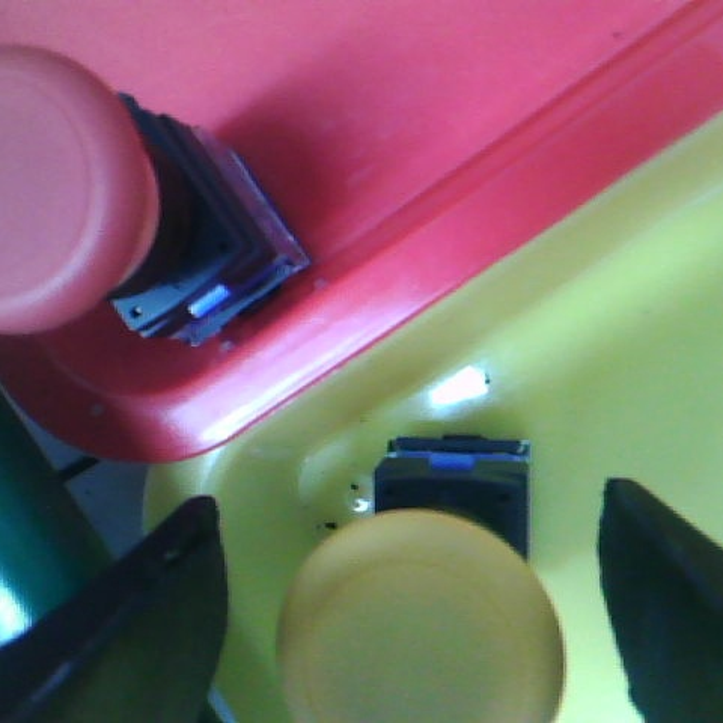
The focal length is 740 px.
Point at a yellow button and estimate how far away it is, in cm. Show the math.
Location: (422, 621)
Opposite edges: (282, 616), (556, 616)
Size in pixels = 556 − 282 = 274 px
Actual size ≈ 3.6 cm
Depth = focal length × actual size / size in pixels = 740 × 3.6 / 274 = 9.7 cm
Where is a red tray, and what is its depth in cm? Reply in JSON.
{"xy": [424, 136], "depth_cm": 16.8}
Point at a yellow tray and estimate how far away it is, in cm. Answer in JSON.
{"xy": [710, 333], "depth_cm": 16.2}
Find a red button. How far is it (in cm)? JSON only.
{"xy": [32, 187], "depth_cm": 9.8}
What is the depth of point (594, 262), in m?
0.164
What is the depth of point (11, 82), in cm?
9.8
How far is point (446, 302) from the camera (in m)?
0.141
